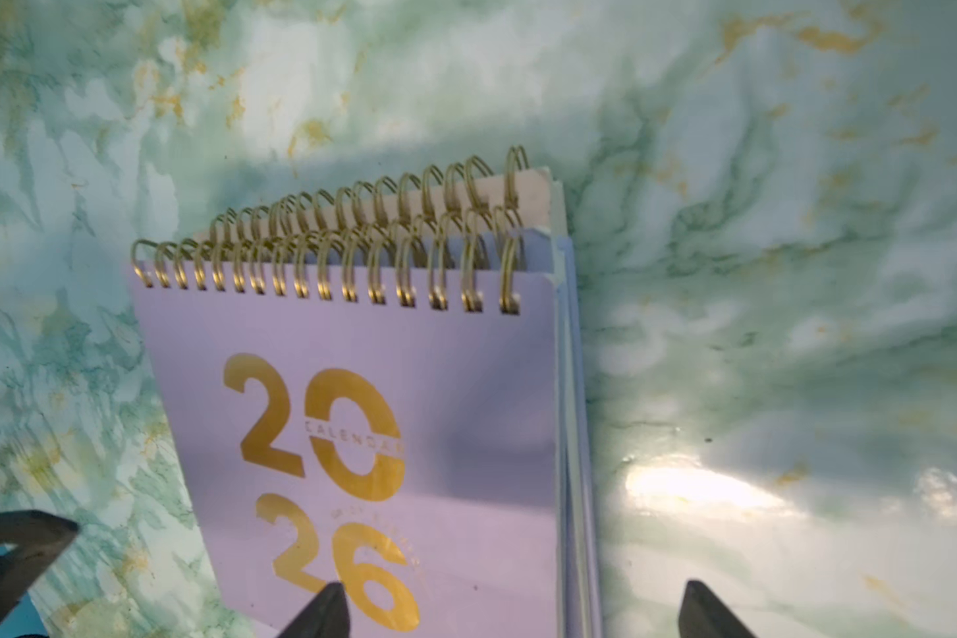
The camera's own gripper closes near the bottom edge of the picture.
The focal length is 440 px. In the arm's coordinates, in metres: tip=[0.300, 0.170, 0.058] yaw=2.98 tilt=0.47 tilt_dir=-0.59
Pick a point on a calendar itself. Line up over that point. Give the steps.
Calendar itself: pixel (361, 332)
Where the gripper would land: (539, 545)
Gap right in the picture ≈ -0.051 m
Gap up in the picture ≈ 0.048 m
Picture right, in the arm's axes = (cos(yaw), sin(yaw)) = (cos(2.98), sin(2.98)) = (-0.987, 0.161)
Picture up, in the arm's axes = (-sin(yaw), cos(yaw)) = (-0.161, -0.987)
Move = gap right × picture right + gap up × picture up = -0.051 × (-0.987, 0.161) + 0.048 × (-0.161, -0.987) = (0.043, -0.056) m
Target = tip + move = (0.300, 0.170) + (0.043, -0.056) = (0.343, 0.114) m
Length of the move = √(0.043² + (-0.056)²) = 0.071 m
Lined up already (within 0.02 m)? 0.071 ≥ 0.02, so no
